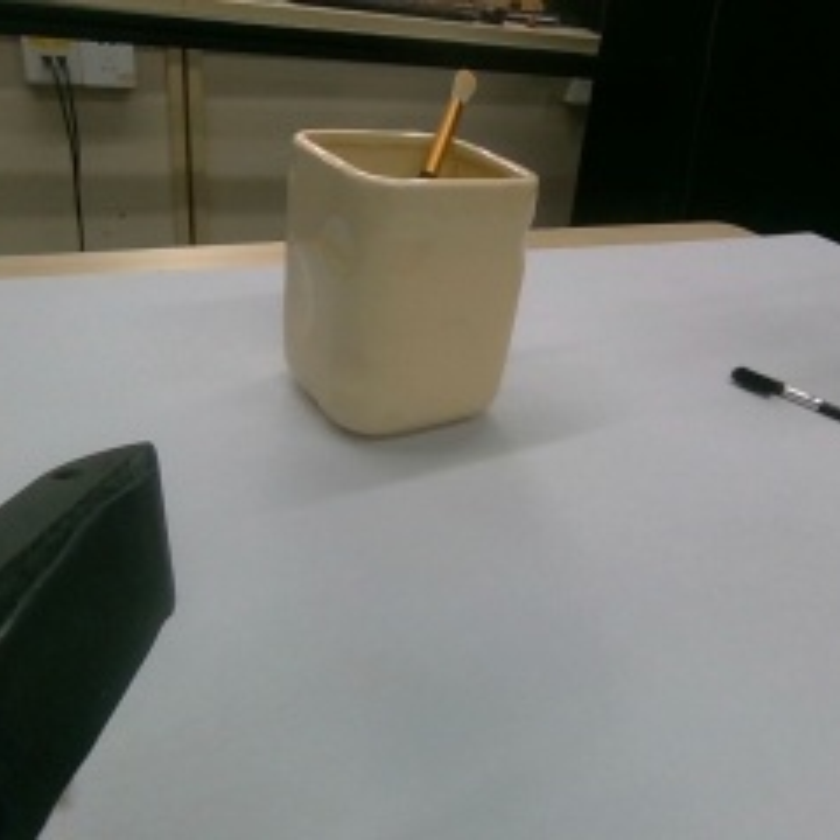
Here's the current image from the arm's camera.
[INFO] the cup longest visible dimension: 5.3 inches
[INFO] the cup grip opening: 3.8 inches
